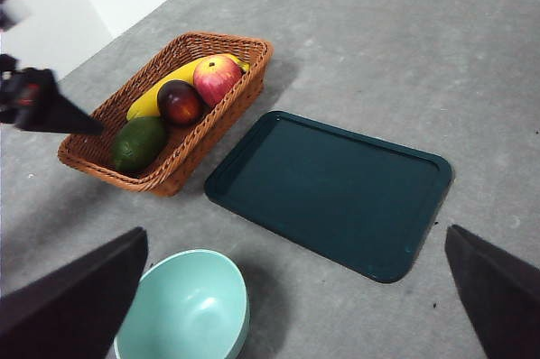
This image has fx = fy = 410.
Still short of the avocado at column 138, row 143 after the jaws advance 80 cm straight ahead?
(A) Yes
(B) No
B
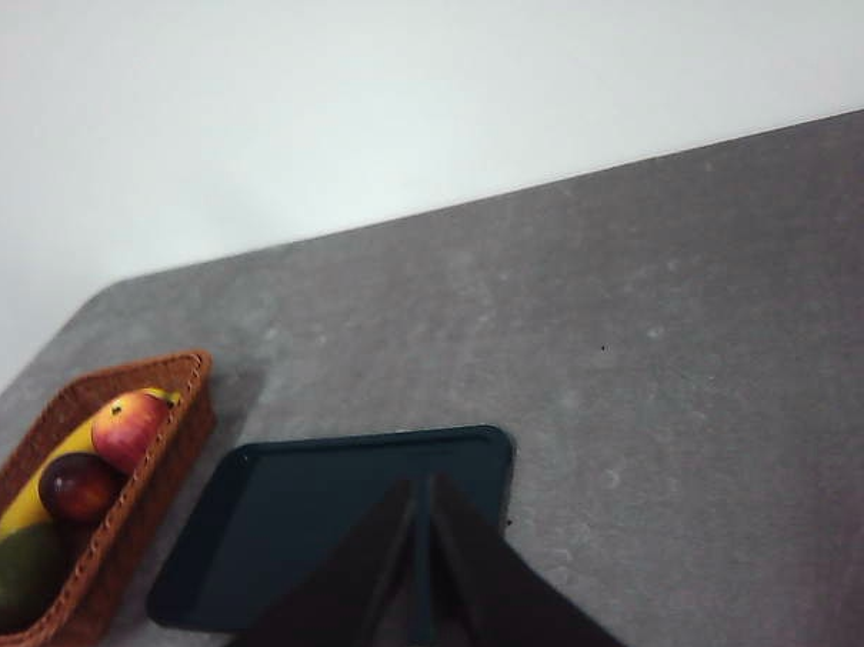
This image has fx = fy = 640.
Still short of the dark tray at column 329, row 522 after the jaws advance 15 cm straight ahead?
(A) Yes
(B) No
A
